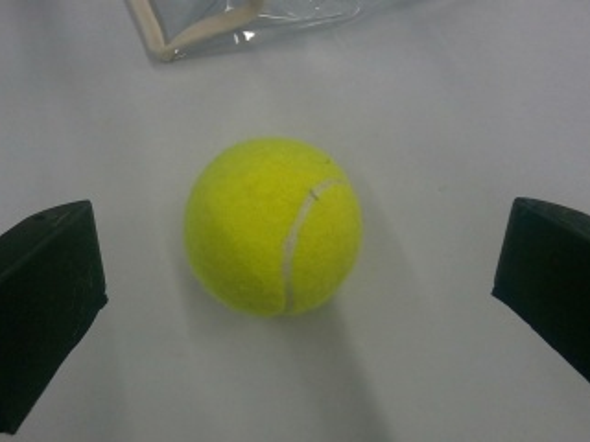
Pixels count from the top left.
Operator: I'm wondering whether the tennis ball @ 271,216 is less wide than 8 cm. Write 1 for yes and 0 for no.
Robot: 1
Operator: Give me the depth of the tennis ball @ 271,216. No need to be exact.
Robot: 12 cm.
